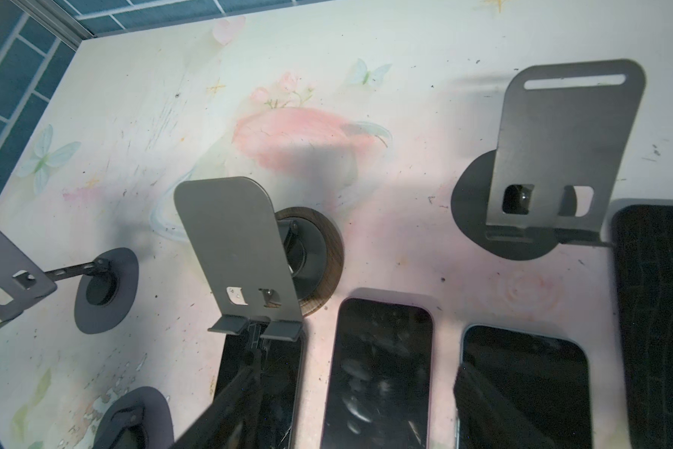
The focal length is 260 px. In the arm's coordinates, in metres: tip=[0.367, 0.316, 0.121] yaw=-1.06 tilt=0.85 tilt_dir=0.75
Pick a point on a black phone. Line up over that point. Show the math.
Black phone: pixel (378, 391)
Spot straight below the gripper: (385, 355)
Offset right in the image ≈ -0.006 m
Offset up in the image ≈ -0.022 m
Image right, in the arm's axes = (cos(yaw), sin(yaw)) = (cos(-1.06), sin(-1.06)) = (0.489, -0.872)
Image up, in the arm's axes = (-sin(yaw), cos(yaw)) = (0.872, 0.489)
Move = offset right · image right + offset up · image up = -0.006 · (0.489, -0.872) + (-0.022) · (0.872, 0.489) = (-0.022, -0.006) m
Goal = tip + move = (0.367, 0.316) + (-0.022, -0.006) = (0.345, 0.310) m
Length of the move = √((-0.022)² + (-0.006)²) = 0.023 m
Lined up before moving (within 0.02 m)? 0.023 ≥ 0.02, so no
